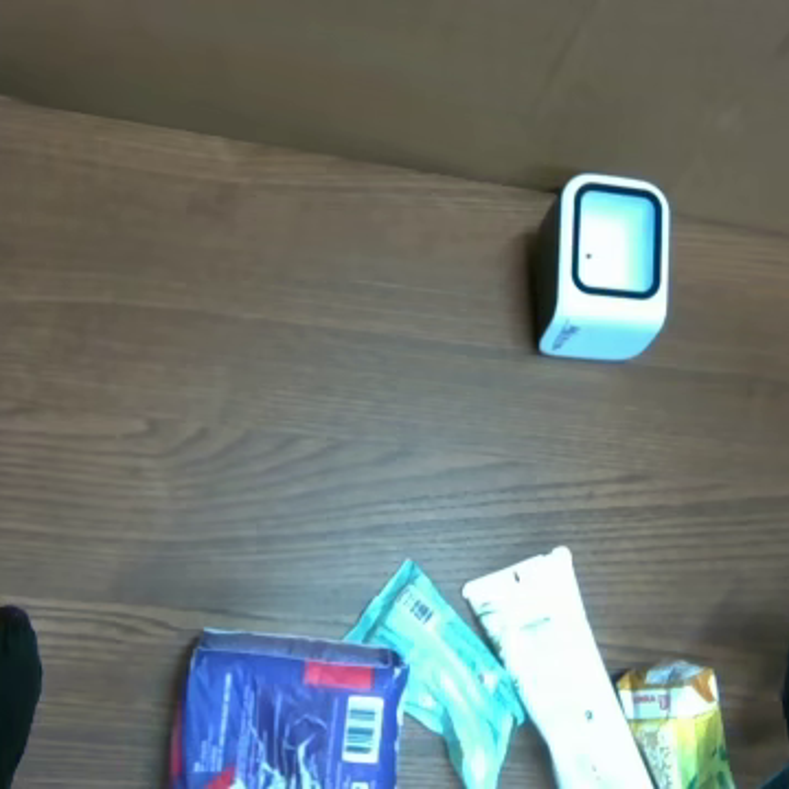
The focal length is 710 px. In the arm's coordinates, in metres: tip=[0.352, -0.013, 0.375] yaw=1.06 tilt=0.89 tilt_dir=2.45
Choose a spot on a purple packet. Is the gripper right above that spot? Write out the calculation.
Purple packet: at (292, 700)
Going straight down, the gripper lands at: (264, 689)
Gap right in the picture ≈ 0.015 m
Gap up in the picture ≈ -0.005 m
Picture right, in the arm's axes = (cos(yaw), sin(yaw)) = (cos(1.06), sin(1.06)) = (0.489, 0.872)
Picture up, in the arm's axes = (-sin(yaw), cos(yaw)) = (-0.872, 0.489)
Move = gap right * picture right + gap up * picture up = 0.015 * (0.489, 0.872) + (-0.005) * (-0.872, 0.489) = (0.012, 0.011) m
Target = tip + move = (0.352, -0.013) + (0.012, 0.011) = (0.364, -0.002) m
Distance to move = sqrt(0.012^2 + 0.011^2) = 0.016 m
Lined up (within 0.02 m)? 0.016 < 0.02, so yes
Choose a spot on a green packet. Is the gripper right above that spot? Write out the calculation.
Green packet: at (463, 702)
Going straight down, the gripper lands at: (264, 689)
Gap right in the picture ≈ 0.122 m
Gap up in the picture ≈ -0.005 m
Picture right, in the arm's axes = (cos(yaw), sin(yaw)) = (cos(1.06), sin(1.06)) = (0.489, 0.872)
Picture up, in the arm's axes = (-sin(yaw), cos(yaw)) = (-0.872, 0.489)
Move = gap right * picture right + gap up * picture up = 0.122 * (0.489, 0.872) + (-0.005) * (-0.872, 0.489) = (0.064, 0.104) m
Target = tip + move = (0.352, -0.013) + (0.064, 0.104) = (0.416, 0.091) m
Distance to move = sqrt(0.064^2 + 0.104^2) = 0.122 m
Lined up (within 0.02 m)? 0.122 >= 0.02, so no
